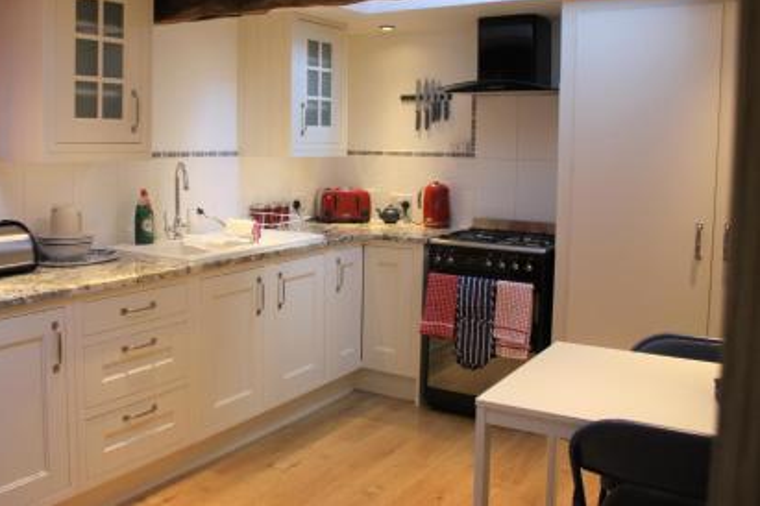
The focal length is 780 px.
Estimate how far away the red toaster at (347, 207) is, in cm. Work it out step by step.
Edges: (316, 205), (372, 205)
True size across the line of sight ≈ 34.6 cm
Size in pixels = 372 - 316 = 56 px
Distance from the camera = focal length × true size / size in pixels = 780 × 34.6 / 56 = 481.9 cm
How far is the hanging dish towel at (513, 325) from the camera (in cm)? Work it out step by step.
Edges: (515, 281), (510, 359)
True size across the line of sight ≈ 37.7 cm
Size in pixels = √((515 - 510)² + (359 - 281)²) = 78 px
Distance from the camera = focal length × true size / size in pixels = 780 × 37.7 / 78 = 377.0 cm
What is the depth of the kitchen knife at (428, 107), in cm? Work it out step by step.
Edges: (428, 79), (428, 130)
True size across the line of sight ≈ 31.1 cm
Size in pixels = 130 - 79 = 51 px
Distance from the camera = focal length × true size / size in pixels = 780 × 31.1 / 51 = 475.6 cm
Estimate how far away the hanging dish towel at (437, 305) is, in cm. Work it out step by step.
Edges: (443, 273), (436, 337)
True size across the line of sight ≈ 32.9 cm
Size in pixels = √((443 - 436)² + (337 - 273)²) = 64 px
Distance from the camera = focal length × true size / size in pixels = 780 × 32.9 / 64 = 401.0 cm
